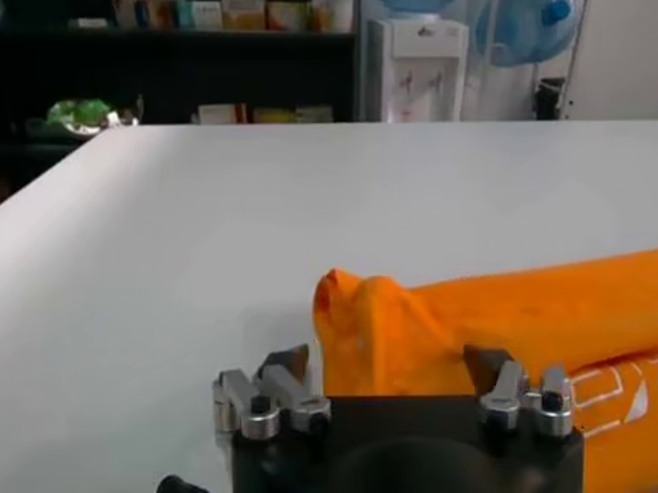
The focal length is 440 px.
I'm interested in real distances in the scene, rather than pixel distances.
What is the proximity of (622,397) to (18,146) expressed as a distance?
1958 millimetres

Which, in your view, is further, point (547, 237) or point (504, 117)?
point (504, 117)

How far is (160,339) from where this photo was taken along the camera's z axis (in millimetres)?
260

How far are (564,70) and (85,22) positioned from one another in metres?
1.929

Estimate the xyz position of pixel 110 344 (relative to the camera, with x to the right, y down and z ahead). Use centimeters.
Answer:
(-12.2, 5.5, 25.9)

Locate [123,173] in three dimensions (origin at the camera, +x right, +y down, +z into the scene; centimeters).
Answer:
(-21.7, -7.8, 49.1)

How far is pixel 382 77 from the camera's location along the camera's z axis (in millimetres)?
1505

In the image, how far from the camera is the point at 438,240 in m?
0.350

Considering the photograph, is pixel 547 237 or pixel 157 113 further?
pixel 157 113

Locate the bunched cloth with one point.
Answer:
(381,335)

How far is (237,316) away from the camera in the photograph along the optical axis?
27.6 cm

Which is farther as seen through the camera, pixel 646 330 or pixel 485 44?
pixel 485 44

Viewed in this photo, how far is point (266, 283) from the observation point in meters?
0.307

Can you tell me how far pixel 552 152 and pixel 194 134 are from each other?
1.543ft

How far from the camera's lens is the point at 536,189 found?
0.434 meters

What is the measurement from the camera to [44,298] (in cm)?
29.9

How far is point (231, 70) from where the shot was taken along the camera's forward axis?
180.4 cm

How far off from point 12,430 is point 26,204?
28.2cm
